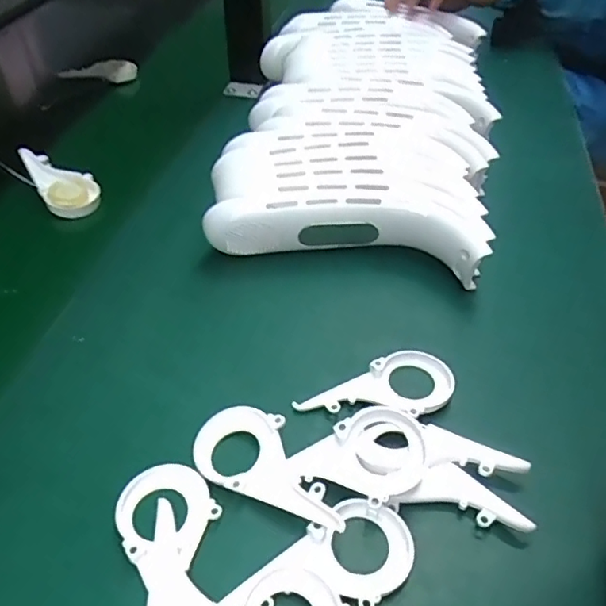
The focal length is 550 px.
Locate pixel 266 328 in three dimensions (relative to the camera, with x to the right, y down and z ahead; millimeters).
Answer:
(-24, 17, 374)

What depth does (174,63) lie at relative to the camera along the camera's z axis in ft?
2.274

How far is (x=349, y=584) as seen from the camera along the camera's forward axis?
256 millimetres

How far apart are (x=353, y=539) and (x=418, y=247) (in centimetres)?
22.4

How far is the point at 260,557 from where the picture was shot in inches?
10.46

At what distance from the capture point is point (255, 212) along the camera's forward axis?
397mm

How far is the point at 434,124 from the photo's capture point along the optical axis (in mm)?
488

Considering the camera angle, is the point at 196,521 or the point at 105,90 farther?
the point at 105,90

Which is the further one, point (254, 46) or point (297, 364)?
point (254, 46)

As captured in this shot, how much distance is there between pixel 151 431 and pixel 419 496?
15.5cm

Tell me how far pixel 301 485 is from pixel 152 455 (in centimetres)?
9.0

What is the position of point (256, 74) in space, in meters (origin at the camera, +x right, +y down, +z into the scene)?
(-0.054, -0.267, 0.649)

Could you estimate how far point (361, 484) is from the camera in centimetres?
28.4

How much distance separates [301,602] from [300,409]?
10.5cm

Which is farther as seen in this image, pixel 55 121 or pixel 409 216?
pixel 55 121

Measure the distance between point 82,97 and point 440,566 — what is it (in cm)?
63.9

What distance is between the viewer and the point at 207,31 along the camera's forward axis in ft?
2.313

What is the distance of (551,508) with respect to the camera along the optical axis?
11.31 inches

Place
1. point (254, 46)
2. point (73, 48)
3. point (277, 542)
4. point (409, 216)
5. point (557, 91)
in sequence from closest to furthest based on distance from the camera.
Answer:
point (277, 542), point (409, 216), point (254, 46), point (557, 91), point (73, 48)

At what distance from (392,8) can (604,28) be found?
0.316 meters

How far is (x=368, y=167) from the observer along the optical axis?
1.424 feet

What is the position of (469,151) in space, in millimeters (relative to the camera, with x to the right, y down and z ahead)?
(138, -126, 462)

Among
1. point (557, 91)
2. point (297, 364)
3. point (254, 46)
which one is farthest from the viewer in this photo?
point (557, 91)
